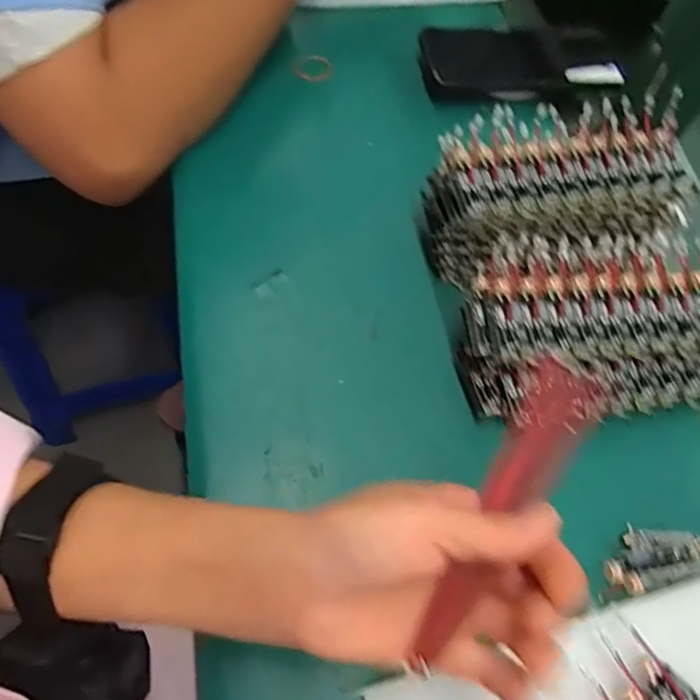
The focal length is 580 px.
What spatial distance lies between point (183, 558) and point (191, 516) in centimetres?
1.8

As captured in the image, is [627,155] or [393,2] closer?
[627,155]

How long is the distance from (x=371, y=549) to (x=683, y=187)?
31.9cm

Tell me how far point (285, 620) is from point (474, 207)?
0.242 meters

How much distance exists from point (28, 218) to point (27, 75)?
1.066ft

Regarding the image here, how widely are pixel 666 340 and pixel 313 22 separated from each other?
1.302ft

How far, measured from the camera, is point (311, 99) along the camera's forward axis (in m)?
0.473

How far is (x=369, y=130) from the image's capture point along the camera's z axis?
0.478 metres

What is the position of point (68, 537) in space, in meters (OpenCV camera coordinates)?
(-0.111, 0.074, 0.227)

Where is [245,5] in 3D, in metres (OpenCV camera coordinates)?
(-0.074, -0.243, 0.406)

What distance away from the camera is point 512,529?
0.208m

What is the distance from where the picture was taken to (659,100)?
0.374 metres

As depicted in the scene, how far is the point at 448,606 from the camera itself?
0.211 meters

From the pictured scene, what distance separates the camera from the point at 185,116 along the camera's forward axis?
1.276 ft

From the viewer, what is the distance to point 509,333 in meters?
0.316

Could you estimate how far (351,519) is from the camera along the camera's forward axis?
0.201 metres

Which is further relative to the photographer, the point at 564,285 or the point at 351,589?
the point at 564,285

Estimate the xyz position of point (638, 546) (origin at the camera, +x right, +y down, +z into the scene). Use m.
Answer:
(0.150, 0.102, 0.298)

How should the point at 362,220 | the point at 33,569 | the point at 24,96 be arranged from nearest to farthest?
1. the point at 33,569
2. the point at 24,96
3. the point at 362,220

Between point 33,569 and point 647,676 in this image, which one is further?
point 647,676

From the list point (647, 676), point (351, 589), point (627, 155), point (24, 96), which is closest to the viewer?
point (351, 589)

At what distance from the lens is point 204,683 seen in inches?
10.51

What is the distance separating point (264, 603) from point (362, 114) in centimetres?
40.1
